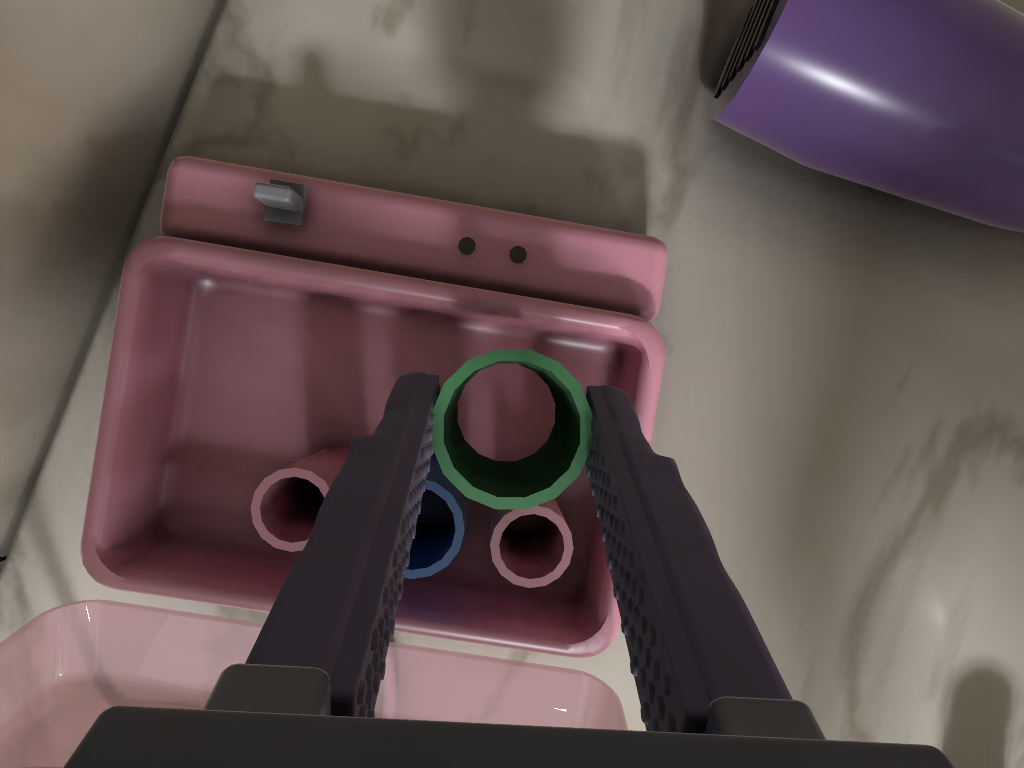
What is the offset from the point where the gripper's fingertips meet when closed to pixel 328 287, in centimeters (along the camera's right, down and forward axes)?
(-6.9, -4.3, 6.4)

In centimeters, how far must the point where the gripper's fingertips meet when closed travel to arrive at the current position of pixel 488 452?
10.0

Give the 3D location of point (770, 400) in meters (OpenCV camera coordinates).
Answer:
(0.121, 0.008, 0.289)

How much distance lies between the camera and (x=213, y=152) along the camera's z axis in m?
0.28

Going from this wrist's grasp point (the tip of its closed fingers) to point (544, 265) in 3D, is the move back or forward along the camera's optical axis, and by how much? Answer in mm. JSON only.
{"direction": "forward", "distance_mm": 71}

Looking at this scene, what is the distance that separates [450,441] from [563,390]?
0.03m

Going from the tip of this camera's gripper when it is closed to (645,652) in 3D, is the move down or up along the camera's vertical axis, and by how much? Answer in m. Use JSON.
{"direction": "down", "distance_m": 0.033}

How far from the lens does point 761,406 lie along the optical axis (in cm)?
28.9

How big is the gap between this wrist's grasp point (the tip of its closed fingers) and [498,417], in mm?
97

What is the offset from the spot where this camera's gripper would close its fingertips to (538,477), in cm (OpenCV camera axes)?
(0.7, 1.9, 0.0)

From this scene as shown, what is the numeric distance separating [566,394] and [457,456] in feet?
0.11

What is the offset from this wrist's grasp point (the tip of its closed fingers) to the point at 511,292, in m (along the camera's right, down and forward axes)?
(0.000, -0.042, 0.073)

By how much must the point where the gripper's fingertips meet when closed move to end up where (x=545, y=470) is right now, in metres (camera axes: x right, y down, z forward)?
(0.010, 0.018, 0.004)

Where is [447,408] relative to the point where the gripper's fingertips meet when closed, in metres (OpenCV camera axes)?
(-0.016, 0.000, -0.015)

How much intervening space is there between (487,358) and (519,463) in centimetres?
6.3

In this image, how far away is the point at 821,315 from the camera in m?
0.29

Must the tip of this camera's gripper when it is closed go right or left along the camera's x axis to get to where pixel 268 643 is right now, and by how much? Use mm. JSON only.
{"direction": "left", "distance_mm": 30}

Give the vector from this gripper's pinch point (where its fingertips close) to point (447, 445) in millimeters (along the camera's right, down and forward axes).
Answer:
(-16, 9, -13)

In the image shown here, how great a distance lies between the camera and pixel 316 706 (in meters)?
0.07

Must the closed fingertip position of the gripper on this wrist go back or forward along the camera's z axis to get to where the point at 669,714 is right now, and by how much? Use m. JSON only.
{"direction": "back", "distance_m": 0.090}
